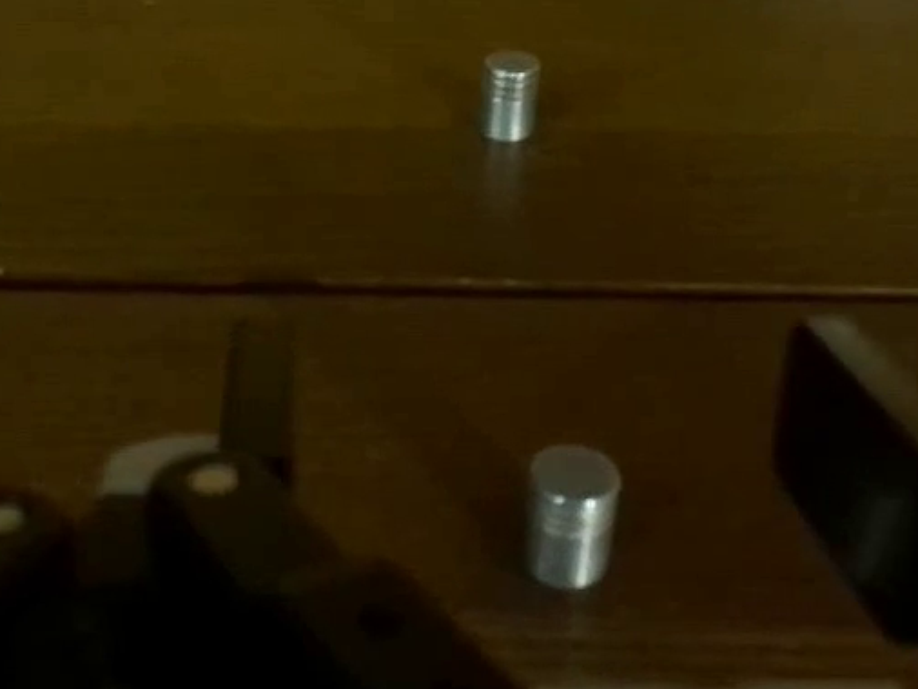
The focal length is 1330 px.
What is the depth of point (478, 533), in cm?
19.4
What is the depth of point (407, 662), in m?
0.090
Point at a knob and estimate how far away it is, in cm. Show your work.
Location: (574, 515)
Edge pixels: (569, 592), (576, 445)
Size in pixels = √((576 − 569)² + (592 − 445)²) = 147 px
Actual size ≈ 2.0 cm
Depth = focal length × actual size / size in pixels = 1330 × 2.0 / 147 = 18.1 cm
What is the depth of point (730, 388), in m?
0.221
